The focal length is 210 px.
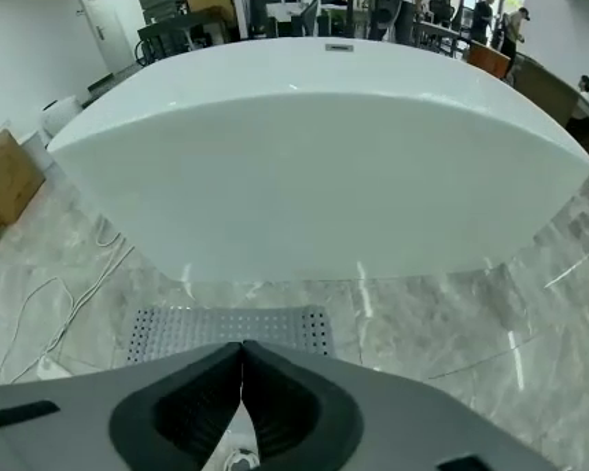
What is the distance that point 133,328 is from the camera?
1.720 feet

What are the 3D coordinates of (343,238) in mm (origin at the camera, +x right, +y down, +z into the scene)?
(114, 6, 486)

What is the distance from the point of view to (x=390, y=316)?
64.2 cm

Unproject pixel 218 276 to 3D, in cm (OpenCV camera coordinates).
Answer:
(-24.1, 13.5, 62.9)

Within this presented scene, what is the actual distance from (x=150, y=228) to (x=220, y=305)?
34.3cm

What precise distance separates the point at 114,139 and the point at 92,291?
757mm

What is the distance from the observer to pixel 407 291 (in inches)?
27.30

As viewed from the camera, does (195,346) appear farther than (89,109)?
Yes

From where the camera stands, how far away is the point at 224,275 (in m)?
0.626

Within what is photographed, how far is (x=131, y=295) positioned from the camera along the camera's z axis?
0.591m

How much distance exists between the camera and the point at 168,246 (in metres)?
0.472

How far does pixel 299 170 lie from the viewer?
31.1cm

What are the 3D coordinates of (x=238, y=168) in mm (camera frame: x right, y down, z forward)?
(-81, -102, 293)

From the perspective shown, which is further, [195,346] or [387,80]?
[195,346]

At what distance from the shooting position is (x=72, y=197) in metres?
0.890

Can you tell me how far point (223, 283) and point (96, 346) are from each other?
53.1cm

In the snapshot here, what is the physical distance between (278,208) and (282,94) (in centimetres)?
19.7

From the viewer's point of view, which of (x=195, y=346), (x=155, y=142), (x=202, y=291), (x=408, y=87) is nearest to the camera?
(x=155, y=142)

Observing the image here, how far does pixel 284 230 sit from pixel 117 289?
2.313 ft

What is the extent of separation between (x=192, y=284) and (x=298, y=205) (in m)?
0.502

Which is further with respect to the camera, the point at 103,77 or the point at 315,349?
the point at 103,77

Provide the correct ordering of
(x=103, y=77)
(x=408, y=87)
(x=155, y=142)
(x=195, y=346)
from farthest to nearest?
(x=103, y=77), (x=195, y=346), (x=408, y=87), (x=155, y=142)

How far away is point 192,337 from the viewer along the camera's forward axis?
545 mm
